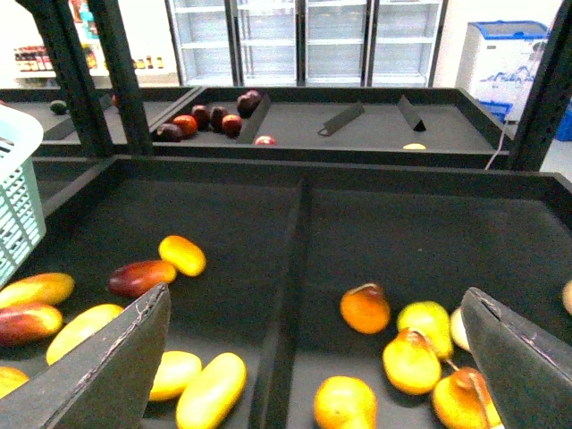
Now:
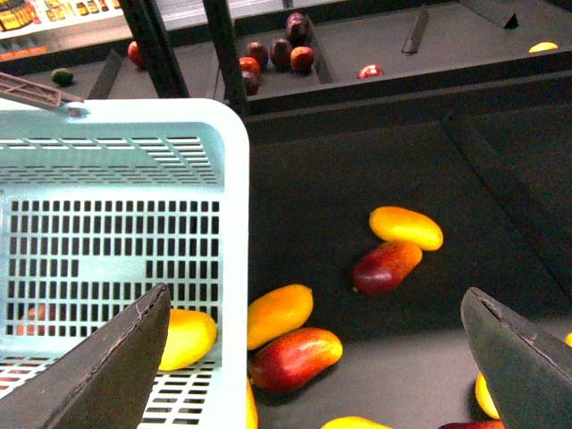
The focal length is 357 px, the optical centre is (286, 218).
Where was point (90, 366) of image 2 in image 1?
on the gripper
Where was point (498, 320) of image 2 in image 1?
on the gripper
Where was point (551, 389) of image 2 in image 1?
on the gripper
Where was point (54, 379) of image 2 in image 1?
on the gripper
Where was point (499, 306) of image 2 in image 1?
on the gripper
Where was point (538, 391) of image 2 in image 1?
on the gripper
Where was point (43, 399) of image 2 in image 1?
on the gripper
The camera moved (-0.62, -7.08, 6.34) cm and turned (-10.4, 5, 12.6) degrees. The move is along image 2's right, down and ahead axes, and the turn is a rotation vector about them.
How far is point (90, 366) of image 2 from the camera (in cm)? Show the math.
Match in image 1: it moves with the camera, so can't triangulate
Depth: about 6.7 cm
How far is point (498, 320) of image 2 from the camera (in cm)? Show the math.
Match in image 1: it moves with the camera, so can't triangulate
Depth: about 8.5 cm
